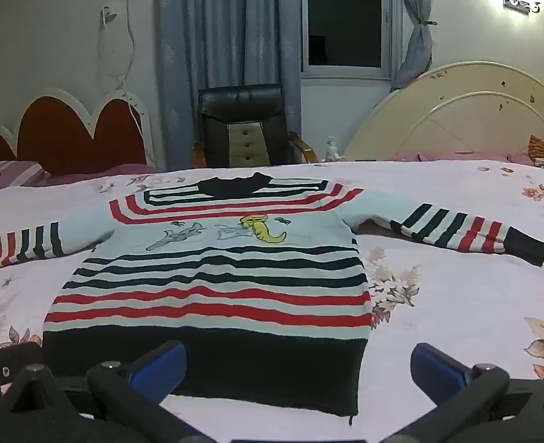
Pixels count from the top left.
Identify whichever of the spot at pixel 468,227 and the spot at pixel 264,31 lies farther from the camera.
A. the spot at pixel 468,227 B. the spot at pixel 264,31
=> B. the spot at pixel 264,31
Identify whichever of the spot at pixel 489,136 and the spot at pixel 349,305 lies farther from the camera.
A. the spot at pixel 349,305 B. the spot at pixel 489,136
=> B. the spot at pixel 489,136
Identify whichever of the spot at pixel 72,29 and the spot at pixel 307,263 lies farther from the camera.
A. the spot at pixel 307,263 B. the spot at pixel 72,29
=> B. the spot at pixel 72,29
